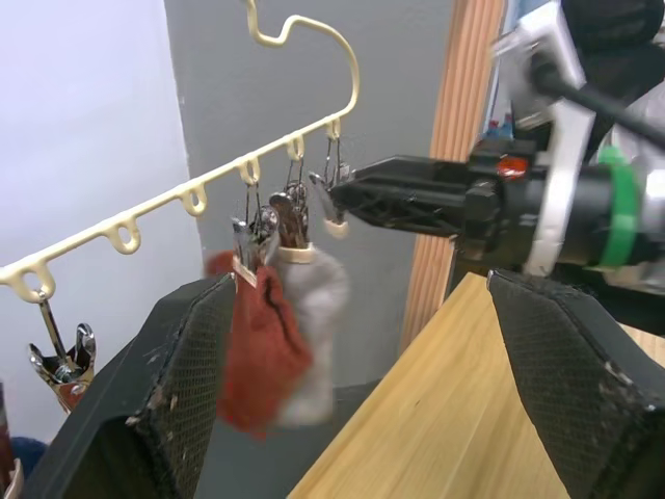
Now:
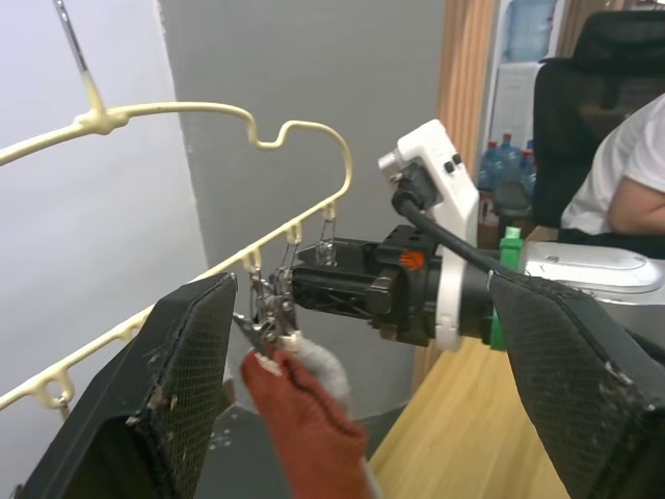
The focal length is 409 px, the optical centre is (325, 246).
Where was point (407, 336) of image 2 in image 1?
moved
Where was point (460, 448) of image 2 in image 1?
[445, 409]
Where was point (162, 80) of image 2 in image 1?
[155, 24]
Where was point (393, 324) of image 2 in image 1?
moved
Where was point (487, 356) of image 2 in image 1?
[478, 321]
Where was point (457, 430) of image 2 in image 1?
[443, 392]
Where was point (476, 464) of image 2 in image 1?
[460, 424]
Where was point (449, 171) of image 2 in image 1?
moved
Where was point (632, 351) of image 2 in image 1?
on the gripper
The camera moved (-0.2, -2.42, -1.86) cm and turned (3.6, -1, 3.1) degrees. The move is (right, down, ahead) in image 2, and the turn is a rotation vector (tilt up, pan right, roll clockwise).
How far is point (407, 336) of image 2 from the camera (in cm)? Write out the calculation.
In image 1: it moved, so can't triangulate
Depth ≈ 22.4 cm
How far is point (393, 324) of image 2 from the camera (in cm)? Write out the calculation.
In image 1: it moved, so can't triangulate
Depth ≈ 22.1 cm
